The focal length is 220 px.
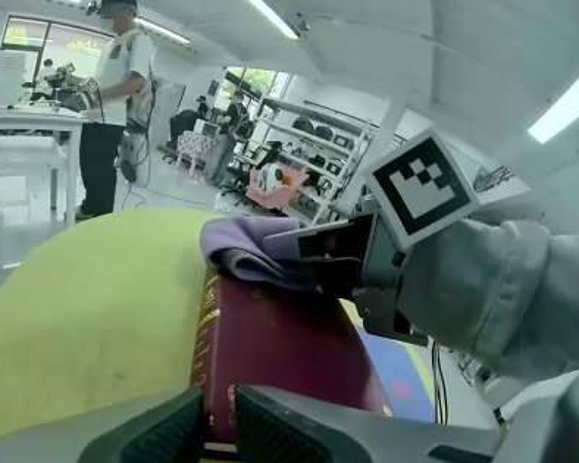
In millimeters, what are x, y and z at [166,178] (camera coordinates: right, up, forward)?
(-1891, 931, 3216)

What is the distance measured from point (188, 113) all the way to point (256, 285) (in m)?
4.872

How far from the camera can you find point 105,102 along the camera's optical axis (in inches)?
35.85

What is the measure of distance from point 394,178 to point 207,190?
12.408ft

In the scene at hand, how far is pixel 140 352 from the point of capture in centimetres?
12.4

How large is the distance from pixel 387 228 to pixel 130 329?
22.0cm

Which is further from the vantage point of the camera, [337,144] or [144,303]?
[337,144]

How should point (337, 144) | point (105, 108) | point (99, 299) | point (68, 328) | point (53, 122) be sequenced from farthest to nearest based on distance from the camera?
1. point (337, 144)
2. point (105, 108)
3. point (53, 122)
4. point (99, 299)
5. point (68, 328)

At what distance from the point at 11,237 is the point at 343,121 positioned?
427.3cm

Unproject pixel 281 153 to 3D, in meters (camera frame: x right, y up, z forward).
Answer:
(-0.102, 1.357, 3.961)

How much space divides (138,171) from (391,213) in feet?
5.059

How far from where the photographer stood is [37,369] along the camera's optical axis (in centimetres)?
6.1

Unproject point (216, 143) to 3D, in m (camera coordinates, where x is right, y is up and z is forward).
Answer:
(-1.214, 1.630, 3.833)

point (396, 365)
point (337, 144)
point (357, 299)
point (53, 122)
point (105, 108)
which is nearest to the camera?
point (357, 299)

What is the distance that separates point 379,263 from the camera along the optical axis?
18.2 centimetres

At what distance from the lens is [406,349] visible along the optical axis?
0.400 m

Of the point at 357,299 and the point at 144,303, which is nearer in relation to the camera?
the point at 144,303

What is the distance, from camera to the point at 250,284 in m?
0.219

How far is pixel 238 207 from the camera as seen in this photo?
137.10 inches

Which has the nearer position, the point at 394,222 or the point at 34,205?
the point at 394,222

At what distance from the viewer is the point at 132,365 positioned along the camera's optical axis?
112mm

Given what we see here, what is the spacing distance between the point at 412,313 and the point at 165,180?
3.635 meters

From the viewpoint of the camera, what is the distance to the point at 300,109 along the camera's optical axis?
411.8 centimetres
